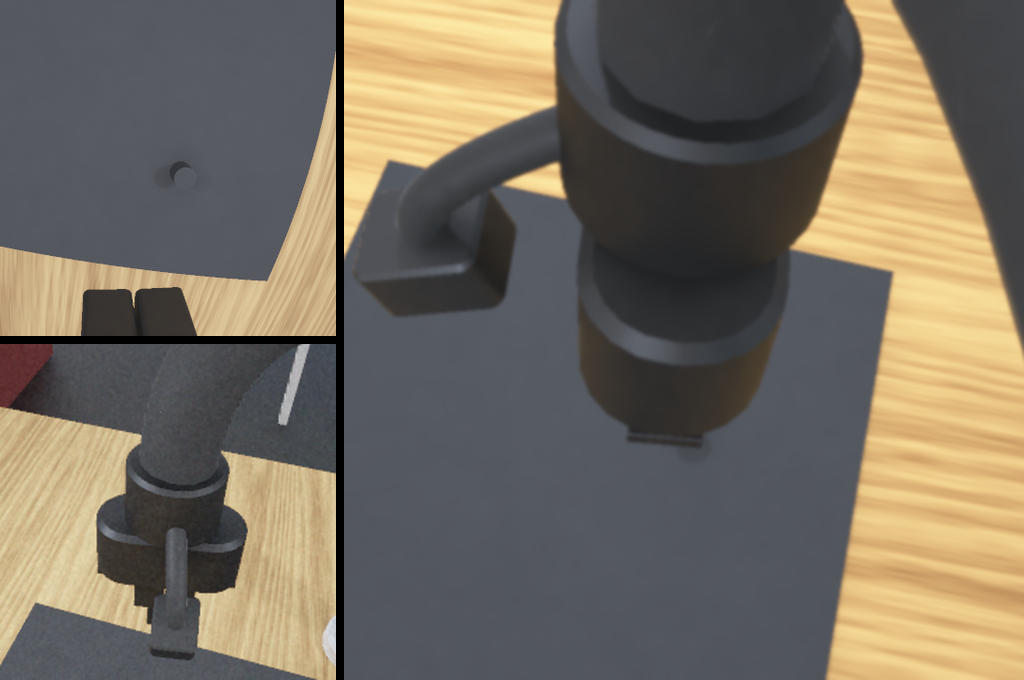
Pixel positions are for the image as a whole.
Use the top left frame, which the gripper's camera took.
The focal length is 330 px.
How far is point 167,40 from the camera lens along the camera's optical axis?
24.6cm

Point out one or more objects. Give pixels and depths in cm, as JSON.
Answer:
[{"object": "cap", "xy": [183, 175], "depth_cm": 25.8}]

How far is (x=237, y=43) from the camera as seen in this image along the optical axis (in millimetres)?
257

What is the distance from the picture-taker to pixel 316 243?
333 mm

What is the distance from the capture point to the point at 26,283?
28.3 cm

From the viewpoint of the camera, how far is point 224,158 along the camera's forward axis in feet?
0.923

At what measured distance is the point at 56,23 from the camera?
22.5 cm

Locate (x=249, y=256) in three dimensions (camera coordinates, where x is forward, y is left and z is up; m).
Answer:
(0.316, -0.085, -0.087)

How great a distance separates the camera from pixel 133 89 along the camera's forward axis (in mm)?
251

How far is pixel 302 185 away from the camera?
305mm
